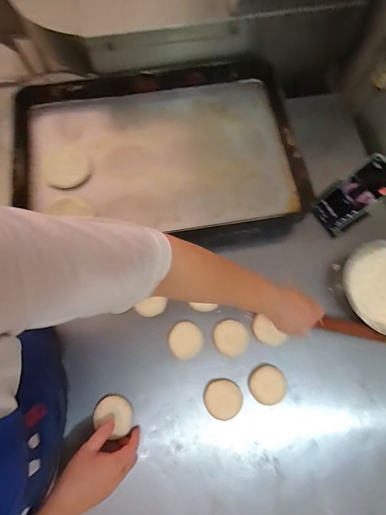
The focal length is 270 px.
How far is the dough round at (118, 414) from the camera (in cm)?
50.5
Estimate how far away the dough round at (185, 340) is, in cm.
53.7
